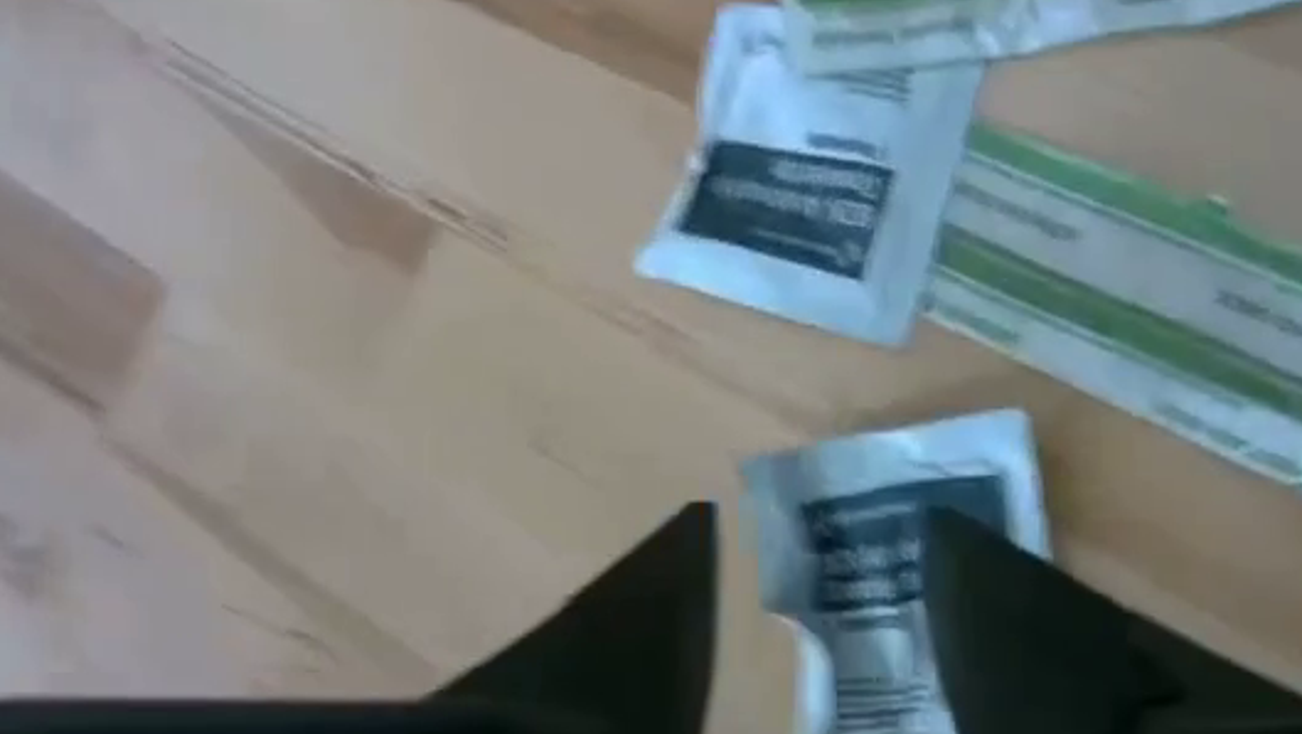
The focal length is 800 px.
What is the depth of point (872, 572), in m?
0.13
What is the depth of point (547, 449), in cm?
15.5
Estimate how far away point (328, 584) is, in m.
0.17
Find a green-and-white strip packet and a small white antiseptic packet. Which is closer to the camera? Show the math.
Green-and-white strip packet: at (1281, 355), depth ≈ 12.0 cm
Small white antiseptic packet: at (798, 225), depth ≈ 14.2 cm
Comparison: 12.0 < 14.2
Answer: green-and-white strip packet
